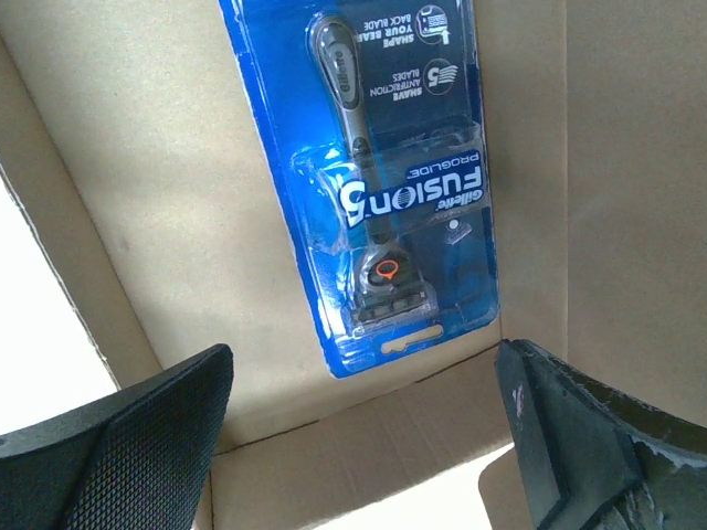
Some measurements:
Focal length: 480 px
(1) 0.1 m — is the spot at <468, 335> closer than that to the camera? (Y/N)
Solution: N
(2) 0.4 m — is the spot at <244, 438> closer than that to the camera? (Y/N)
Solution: Y
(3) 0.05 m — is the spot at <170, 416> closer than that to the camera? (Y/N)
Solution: N
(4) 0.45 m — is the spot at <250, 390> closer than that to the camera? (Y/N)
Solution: Y
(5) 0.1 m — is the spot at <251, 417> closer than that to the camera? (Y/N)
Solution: N
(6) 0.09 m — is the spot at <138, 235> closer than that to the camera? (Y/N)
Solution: N
